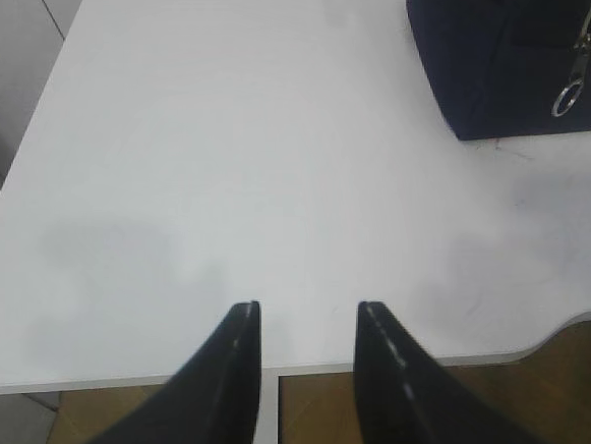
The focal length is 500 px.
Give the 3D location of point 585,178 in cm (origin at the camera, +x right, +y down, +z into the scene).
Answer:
(22.3, -3.3, 38.7)

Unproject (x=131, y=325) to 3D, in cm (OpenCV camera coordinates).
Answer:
(-11.3, 7.1, 35.1)

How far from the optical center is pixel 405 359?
0.295 feet

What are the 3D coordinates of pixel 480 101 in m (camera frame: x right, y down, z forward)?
(0.136, -0.089, 0.366)

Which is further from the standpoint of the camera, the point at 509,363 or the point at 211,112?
the point at 211,112

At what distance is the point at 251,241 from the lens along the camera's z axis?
1.258 ft

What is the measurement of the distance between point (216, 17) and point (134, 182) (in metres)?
0.250

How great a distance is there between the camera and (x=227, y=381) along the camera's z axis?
0.083 metres

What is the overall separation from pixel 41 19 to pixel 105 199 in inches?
17.23

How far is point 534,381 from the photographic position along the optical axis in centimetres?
106.7

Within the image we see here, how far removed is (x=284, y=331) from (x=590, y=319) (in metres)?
0.202

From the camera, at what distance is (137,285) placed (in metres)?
0.369

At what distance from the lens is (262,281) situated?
1.187 feet

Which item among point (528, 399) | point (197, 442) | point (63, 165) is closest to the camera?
point (197, 442)

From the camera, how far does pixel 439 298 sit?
0.342 m

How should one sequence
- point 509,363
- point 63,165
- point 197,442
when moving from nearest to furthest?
point 197,442, point 509,363, point 63,165

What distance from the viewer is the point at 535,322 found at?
1.072 ft

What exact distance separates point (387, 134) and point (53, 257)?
0.950 feet

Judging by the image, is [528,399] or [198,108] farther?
[528,399]

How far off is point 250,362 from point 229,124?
383 mm

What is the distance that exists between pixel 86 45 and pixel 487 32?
435 millimetres

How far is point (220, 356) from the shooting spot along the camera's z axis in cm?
9.1

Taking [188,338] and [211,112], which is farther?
[211,112]
